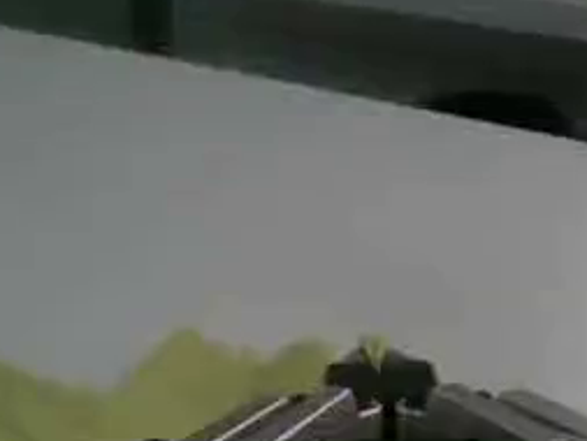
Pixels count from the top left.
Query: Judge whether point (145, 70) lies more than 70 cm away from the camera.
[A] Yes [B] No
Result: B
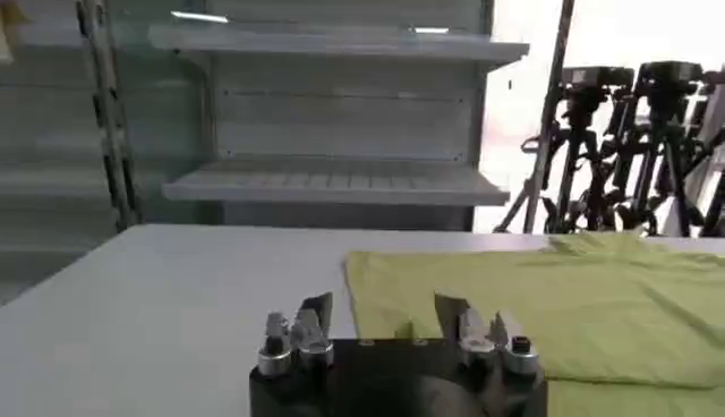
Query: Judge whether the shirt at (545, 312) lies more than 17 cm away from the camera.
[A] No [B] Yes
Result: B
